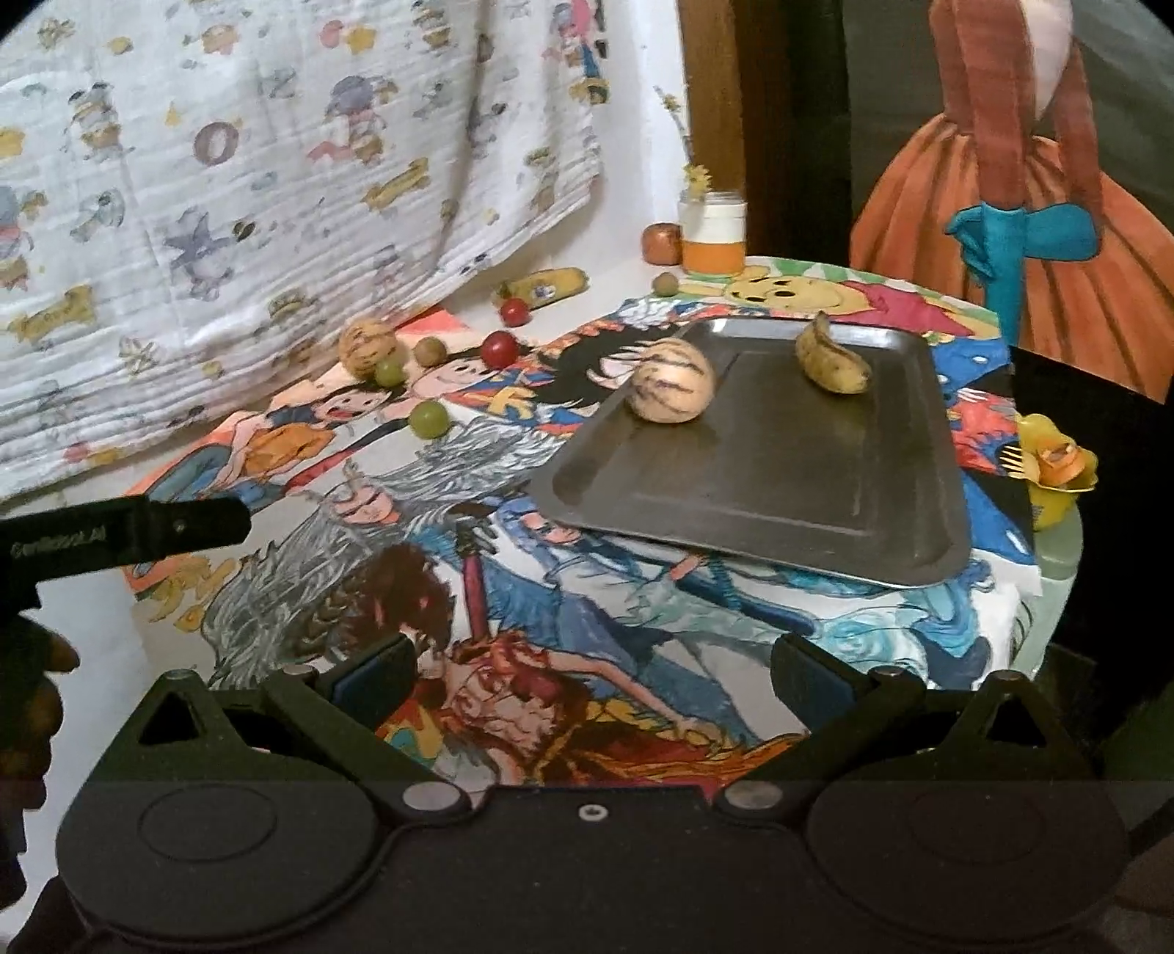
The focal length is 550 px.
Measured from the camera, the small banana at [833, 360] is 31.9 centimetres away.
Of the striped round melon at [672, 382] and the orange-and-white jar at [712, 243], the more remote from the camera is the orange-and-white jar.
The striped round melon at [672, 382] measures 4.8 centimetres across.
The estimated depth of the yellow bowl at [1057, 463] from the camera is 50.9 centimetres.
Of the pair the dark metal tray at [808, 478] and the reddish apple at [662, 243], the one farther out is the reddish apple.
